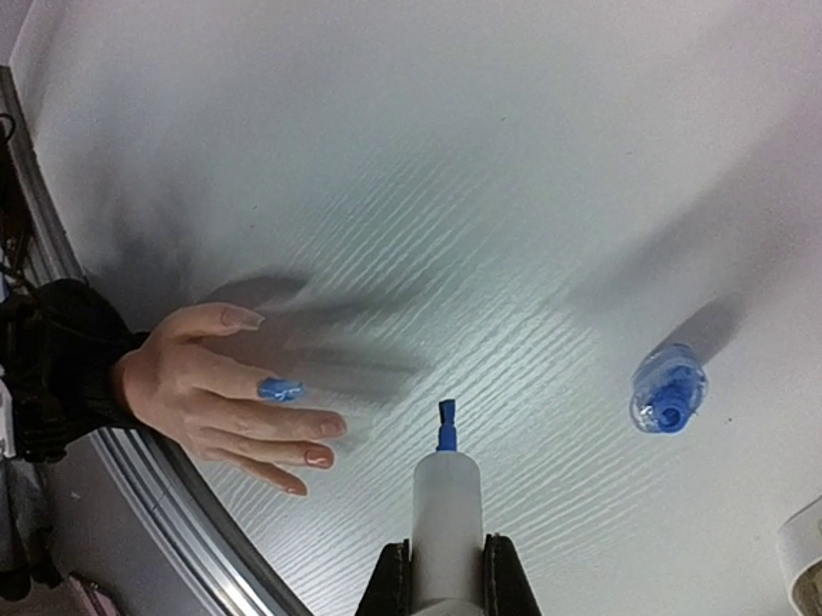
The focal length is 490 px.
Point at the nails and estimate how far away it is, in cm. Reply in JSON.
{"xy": [279, 389], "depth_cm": 18.9}
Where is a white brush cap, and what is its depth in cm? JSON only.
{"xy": [448, 513], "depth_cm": 9.6}
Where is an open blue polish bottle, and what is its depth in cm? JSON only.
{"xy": [666, 395], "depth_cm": 15.2}
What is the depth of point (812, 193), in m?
0.159
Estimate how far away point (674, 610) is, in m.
0.209
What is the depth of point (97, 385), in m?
0.260
